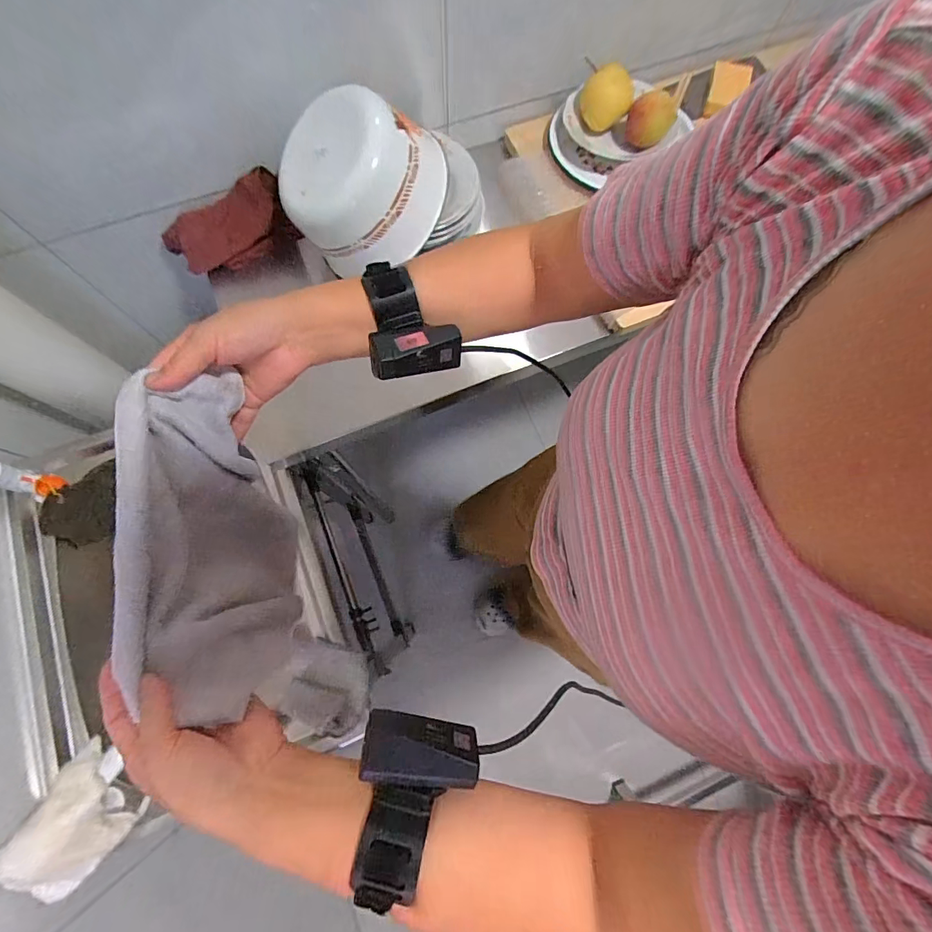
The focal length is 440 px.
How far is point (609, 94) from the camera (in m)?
0.663
